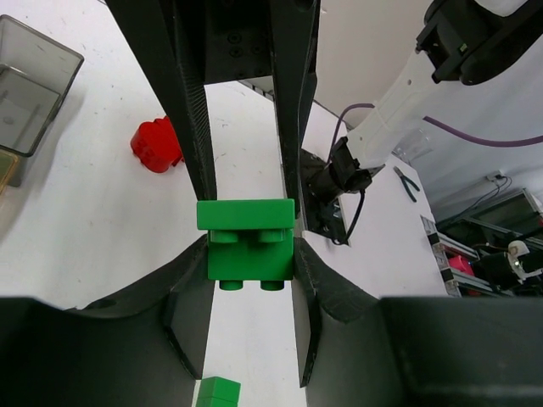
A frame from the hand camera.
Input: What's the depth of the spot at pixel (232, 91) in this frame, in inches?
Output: The camera is 25.9 inches from the spot at pixel (232, 91).
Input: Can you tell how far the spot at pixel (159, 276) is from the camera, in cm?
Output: Depth: 9.6 centimetres.
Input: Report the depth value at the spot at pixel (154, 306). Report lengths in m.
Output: The depth is 0.072 metres.
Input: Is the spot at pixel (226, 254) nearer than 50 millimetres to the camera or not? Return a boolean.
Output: false
